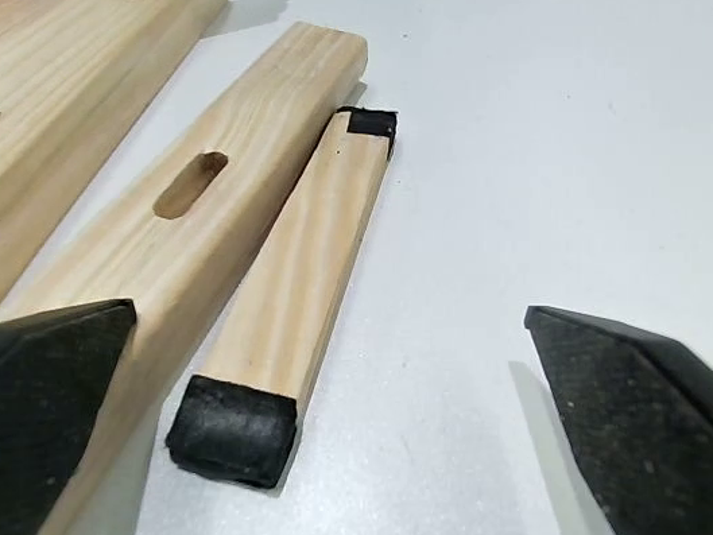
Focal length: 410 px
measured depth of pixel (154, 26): 7.1 in
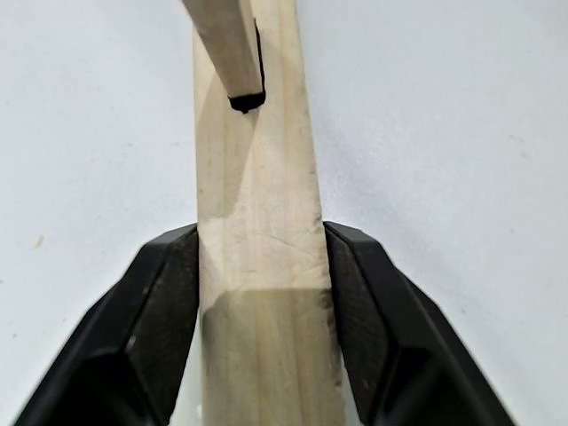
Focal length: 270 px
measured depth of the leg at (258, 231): 3.2 in
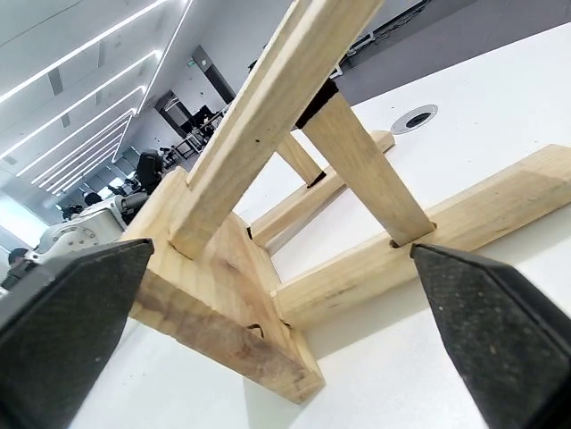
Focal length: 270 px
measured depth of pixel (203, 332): 4.8 in
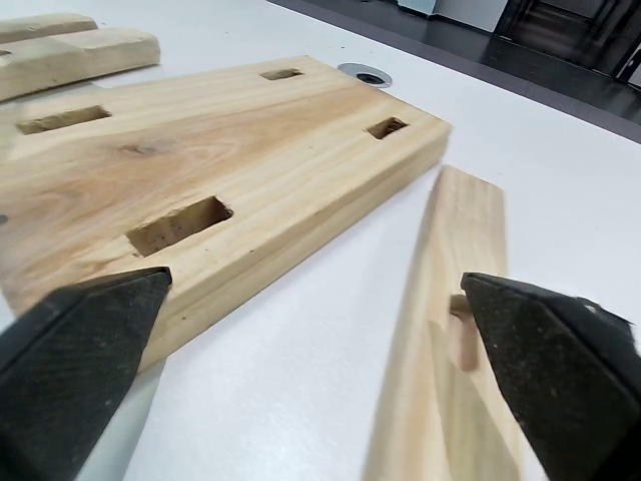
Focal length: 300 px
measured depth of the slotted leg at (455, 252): 5.5 in
